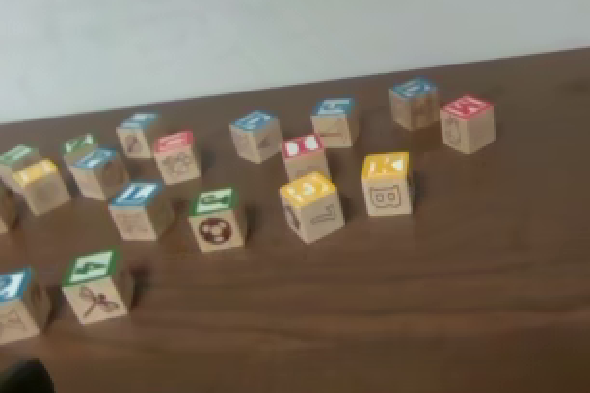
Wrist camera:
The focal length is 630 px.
Which way, left or right, should the yellow block located at x=313, y=185 be dragged across the image to reach the green-lettered cube located at x=99, y=284? -> left
The yellow-faced cube located at x=386, y=166 stays where it is. Does the green-lettered cube located at x=99, y=284 need to be moved left or right to reach it? -> right
Ignoring left and right, is the green-lettered cube located at x=99, y=284 up or down from the yellow block located at x=313, y=185 in the picture? -> down
If the robot picked up the yellow-faced cube located at x=386, y=166 and carried it over to the green-lettered cube located at x=99, y=284, would it move up or down in the image? -> down
